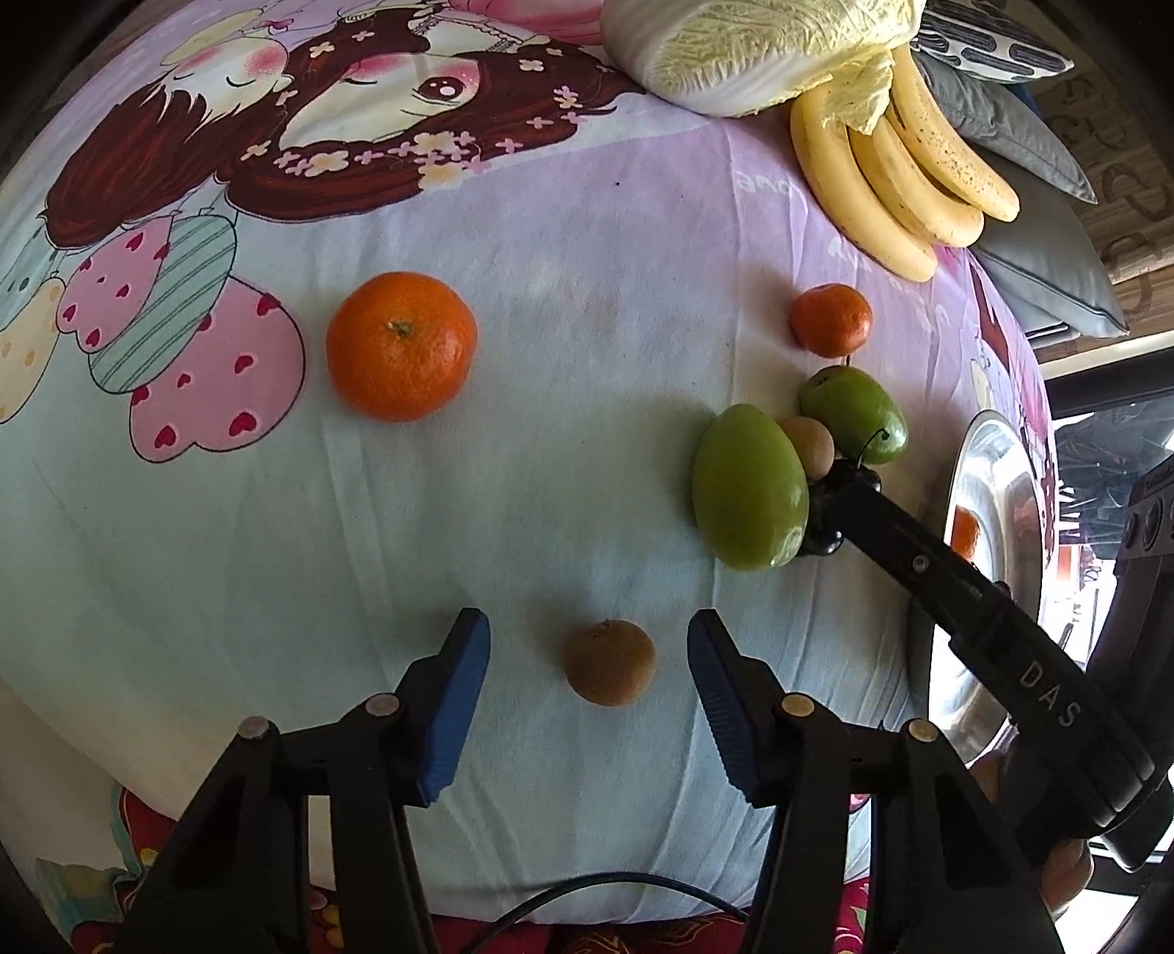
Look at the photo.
### Find the true width of the small brown fruit at x=608, y=664. Answer in inches. Leave out the unit.
1.0

### I want to know how far the printed bedsheet at x=550, y=307 is from the small brown fruit at x=608, y=664. Answer in inches. Leave out the unit.
4.3

### Estimate depth: the printed bedsheet at x=550, y=307. Answer in inches. Leave out the unit.
5.2

